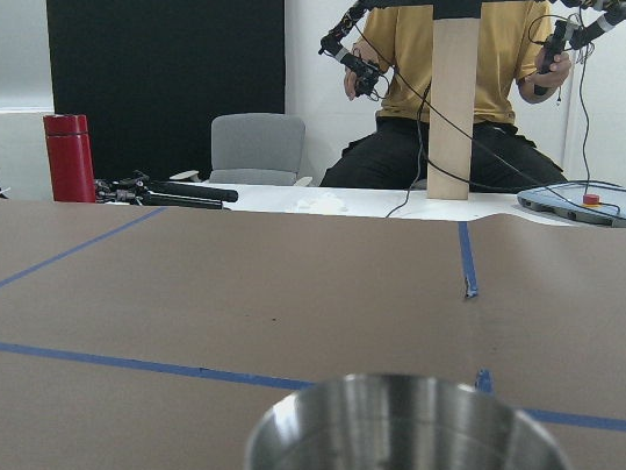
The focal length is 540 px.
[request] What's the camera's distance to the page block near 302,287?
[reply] not visible
[request] Give a pixel on the person, and its distance along the optical axis in millimeters.
[reply] 508,61, 1577 mm
[request] Is the spot at 498,162 nearer than 1100 mm to the camera or not?
[reply] no
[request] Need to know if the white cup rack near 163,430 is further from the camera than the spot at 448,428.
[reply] not in this picture
[request] Work out how far the spot at 302,384 is from the camera's viewpoint.
[reply] 319 mm
